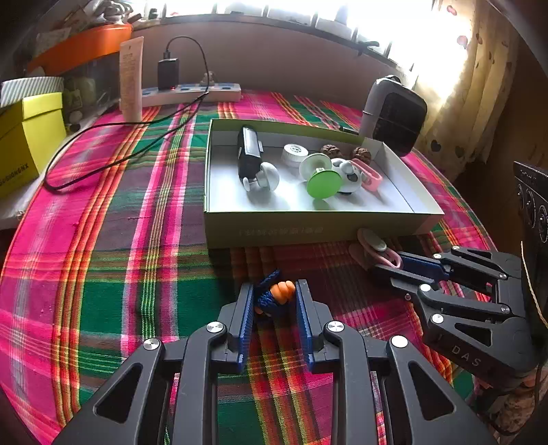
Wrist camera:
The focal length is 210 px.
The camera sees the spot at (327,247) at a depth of 16.1cm.
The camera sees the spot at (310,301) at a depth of 9.8cm.
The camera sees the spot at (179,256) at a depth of 13.3cm.
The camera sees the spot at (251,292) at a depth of 10.7cm.
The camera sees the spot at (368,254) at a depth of 14.9cm.
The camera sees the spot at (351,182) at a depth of 20.1cm.
